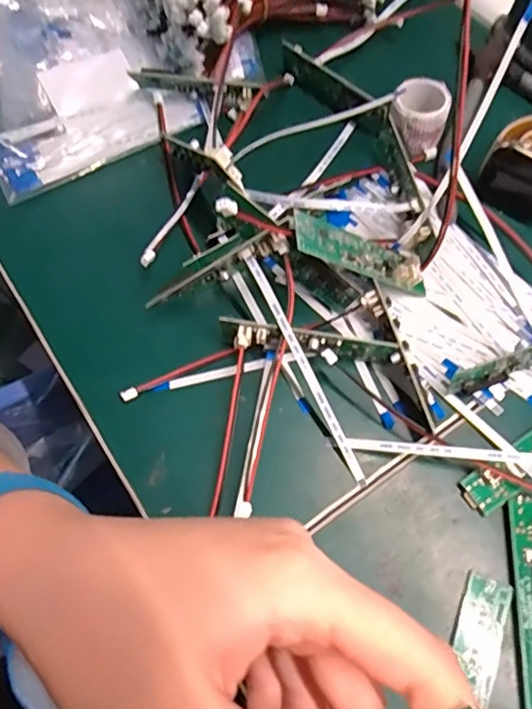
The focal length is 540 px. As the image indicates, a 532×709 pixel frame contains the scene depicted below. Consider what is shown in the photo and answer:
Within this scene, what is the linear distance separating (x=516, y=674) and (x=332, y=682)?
0.12 metres

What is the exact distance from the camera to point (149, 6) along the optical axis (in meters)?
0.34

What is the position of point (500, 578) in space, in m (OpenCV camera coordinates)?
(0.098, 0.093, 0.227)

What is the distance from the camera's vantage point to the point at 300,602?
0.399 feet

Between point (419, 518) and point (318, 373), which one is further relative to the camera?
point (318, 373)

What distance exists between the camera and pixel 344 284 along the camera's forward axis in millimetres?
264

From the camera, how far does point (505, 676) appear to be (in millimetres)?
214

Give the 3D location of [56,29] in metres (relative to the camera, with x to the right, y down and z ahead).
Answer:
(-0.128, -0.199, 0.332)

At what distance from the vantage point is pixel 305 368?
249mm

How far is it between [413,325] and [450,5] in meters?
0.23

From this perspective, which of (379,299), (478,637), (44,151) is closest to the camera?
(478,637)

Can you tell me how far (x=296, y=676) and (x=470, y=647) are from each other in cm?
9.9

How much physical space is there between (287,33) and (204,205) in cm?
14.2

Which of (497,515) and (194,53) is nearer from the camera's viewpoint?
(497,515)

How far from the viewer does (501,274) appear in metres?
0.28

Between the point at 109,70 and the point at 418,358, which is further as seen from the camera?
the point at 109,70

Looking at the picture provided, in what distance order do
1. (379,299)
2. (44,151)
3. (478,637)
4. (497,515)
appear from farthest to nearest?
(44,151) > (379,299) > (497,515) > (478,637)

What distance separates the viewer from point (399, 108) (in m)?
0.30

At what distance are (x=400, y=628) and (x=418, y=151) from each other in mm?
267

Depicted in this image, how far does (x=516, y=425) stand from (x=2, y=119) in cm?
33.1

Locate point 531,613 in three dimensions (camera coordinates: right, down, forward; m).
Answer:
(0.106, 0.104, 0.218)

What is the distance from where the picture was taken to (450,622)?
0.727 feet

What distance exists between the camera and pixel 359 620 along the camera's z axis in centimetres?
12.4
